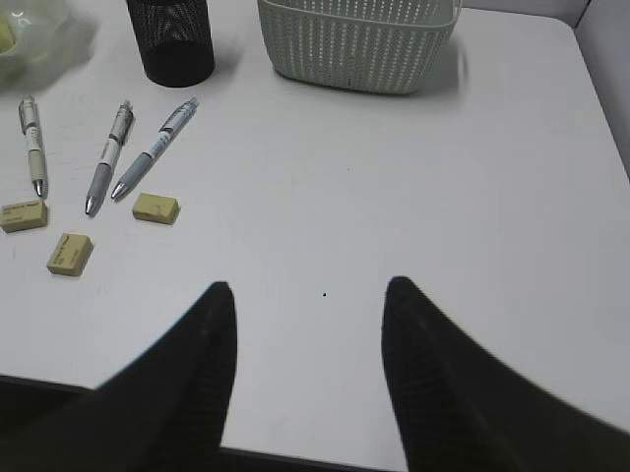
[INFO] point <20, 295> camera distance: 36.0 centimetres.
[INFO] depth order point <507, 77> vs point <396, 386> - farther: Point <507, 77>.
[INFO] camera-to-point <116, 200> distance: 42.1 centimetres.
[INFO] true distance point <20, 295> to point <63, 456>: 36.0 centimetres.
